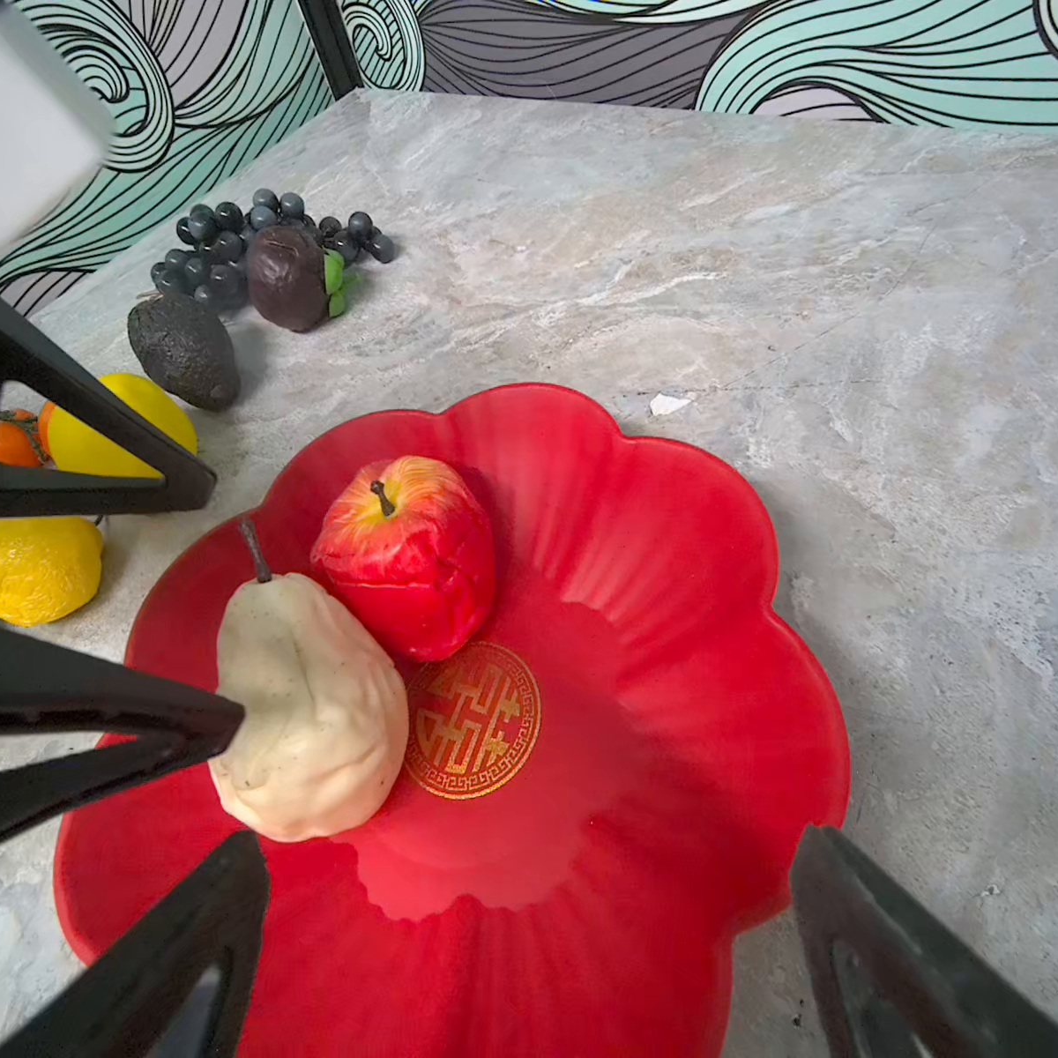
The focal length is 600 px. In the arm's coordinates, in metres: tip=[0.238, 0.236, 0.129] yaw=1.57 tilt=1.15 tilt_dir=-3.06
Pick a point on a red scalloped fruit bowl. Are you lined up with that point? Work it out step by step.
Red scalloped fruit bowl: pixel (530, 912)
Going straight down, the gripper lands at: (586, 938)
Gap right in the image ~ -0.019 m
Gap up in the image ~ 0.008 m
Image right, in the arm's axes = (cos(yaw), sin(yaw)) = (cos(1.57), sin(1.57)) = (0.001, 1.000)
Image up, in the arm's axes = (-sin(yaw), cos(yaw)) = (-1.000, 0.001)
Move = gap right * image right + gap up * image up = -0.019 * (0.001, 1.000) + 0.008 * (-1.000, 0.001) = (-0.008, -0.019) m
Goal = tip + move = (0.238, 0.236) + (-0.008, -0.019) = (0.230, 0.217) m
Length of the move = sqrt((-0.008)**2 + (-0.019)**2) = 0.021 m
Lined up (within 0.02 m)? 0.021 >= 0.02, so no
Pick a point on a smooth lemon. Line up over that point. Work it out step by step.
Smooth lemon: pixel (30, 560)
Going straight down, the gripper lands at: (586, 938)
Gap right in the image ~ -0.254 m
Gap up in the image ~ 0.146 m
Image right, in the arm's axes = (cos(yaw), sin(yaw)) = (cos(1.57), sin(1.57)) = (0.001, 1.000)
Image up, in the arm's axes = (-sin(yaw), cos(yaw)) = (-1.000, 0.001)
Move = gap right * image right + gap up * image up = -0.254 * (0.001, 1.000) + 0.146 * (-1.000, 0.001) = (-0.146, -0.254) m
Goal = tip + move = (0.238, 0.236) + (-0.146, -0.254) = (0.092, -0.018) m
Length of the move = sqrt((-0.146)**2 + (-0.254)**2) = 0.293 m
Lined up to begin with (within 0.02 m)? 0.293 >= 0.02, so no
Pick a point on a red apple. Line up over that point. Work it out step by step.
Red apple: pixel (400, 553)
Going straight down, the gripper lands at: (586, 938)
Gap right in the image ~ -0.053 m
Gap up in the image ~ 0.102 m
Image right, in the arm's axes = (cos(yaw), sin(yaw)) = (cos(1.57), sin(1.57)) = (0.001, 1.000)
Image up, in the arm's axes = (-sin(yaw), cos(yaw)) = (-1.000, 0.001)
Move = gap right * image right + gap up * image up = -0.053 * (0.001, 1.000) + 0.102 * (-1.000, 0.001) = (-0.102, -0.053) m
Goal = tip + move = (0.238, 0.236) + (-0.102, -0.053) = (0.136, 0.183) m
Length of the move = sqrt((-0.102)**2 + (-0.053)**2) = 0.115 m
Lined up to begin with (within 0.02 m)? 0.115 >= 0.02, so no
